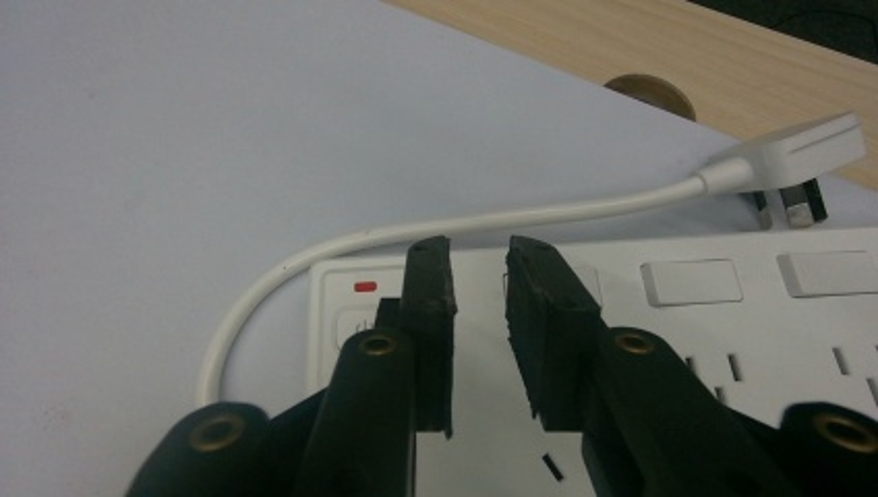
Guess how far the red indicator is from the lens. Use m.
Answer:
0.141 meters
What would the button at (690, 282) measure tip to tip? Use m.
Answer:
0.030 meters
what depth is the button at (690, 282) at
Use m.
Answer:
0.139 meters
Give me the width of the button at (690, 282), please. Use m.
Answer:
0.013 meters
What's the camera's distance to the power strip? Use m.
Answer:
0.132 meters
